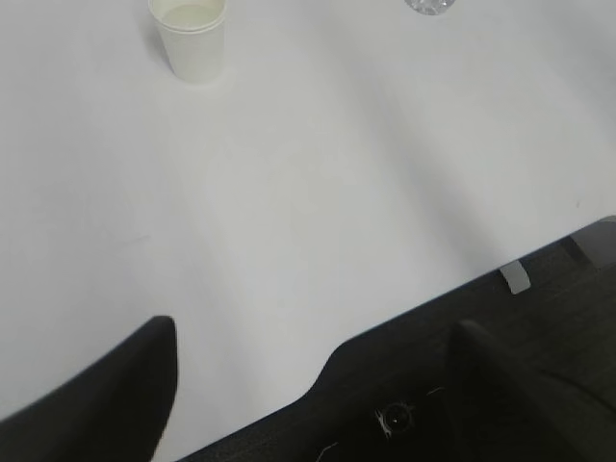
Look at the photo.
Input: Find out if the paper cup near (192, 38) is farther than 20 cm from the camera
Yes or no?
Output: Yes.
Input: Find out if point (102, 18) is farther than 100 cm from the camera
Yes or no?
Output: No.
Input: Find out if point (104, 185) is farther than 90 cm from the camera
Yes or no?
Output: No.
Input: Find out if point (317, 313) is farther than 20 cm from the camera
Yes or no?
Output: Yes.
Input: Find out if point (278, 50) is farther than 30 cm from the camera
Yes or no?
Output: Yes.
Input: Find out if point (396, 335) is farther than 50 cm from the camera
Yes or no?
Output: Yes.
